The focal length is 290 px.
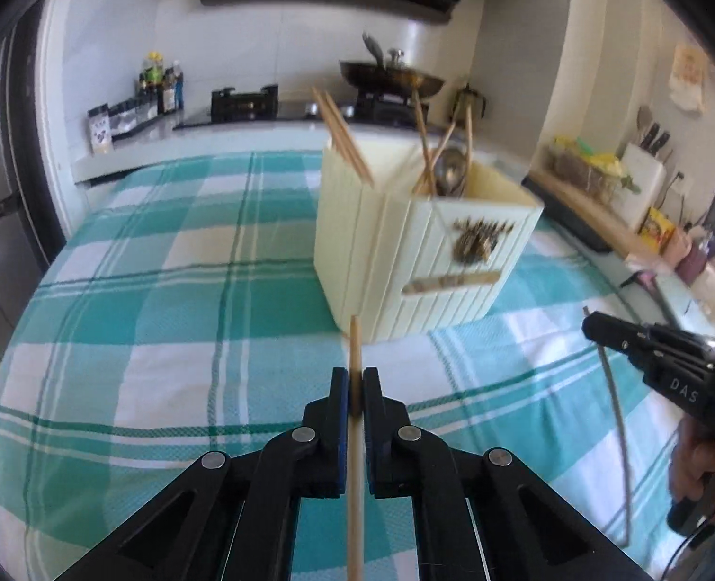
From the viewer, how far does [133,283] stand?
0.766ft

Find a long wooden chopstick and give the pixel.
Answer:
[355,344]

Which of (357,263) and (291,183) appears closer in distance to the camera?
(357,263)

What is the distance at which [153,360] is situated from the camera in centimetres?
18.1

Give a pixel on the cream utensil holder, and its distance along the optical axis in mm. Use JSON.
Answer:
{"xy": [421, 258], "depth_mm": 180}

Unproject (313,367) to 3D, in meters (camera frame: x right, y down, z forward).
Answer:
(-0.032, 0.056, 0.205)

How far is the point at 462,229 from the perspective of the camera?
0.172m

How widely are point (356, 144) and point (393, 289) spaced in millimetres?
133

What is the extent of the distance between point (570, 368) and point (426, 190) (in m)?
0.239

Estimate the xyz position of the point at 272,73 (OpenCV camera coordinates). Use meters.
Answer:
(-0.305, -0.796, 0.818)

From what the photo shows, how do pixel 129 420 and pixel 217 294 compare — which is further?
pixel 217 294

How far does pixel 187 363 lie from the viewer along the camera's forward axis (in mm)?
186

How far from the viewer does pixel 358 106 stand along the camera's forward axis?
0.811 metres

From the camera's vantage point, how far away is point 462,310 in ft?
0.794

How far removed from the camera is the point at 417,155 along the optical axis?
259 millimetres

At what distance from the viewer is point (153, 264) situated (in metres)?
0.258

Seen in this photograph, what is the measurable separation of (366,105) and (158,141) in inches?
22.99

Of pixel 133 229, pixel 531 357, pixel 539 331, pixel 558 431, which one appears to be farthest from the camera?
pixel 133 229

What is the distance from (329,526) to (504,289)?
300 millimetres
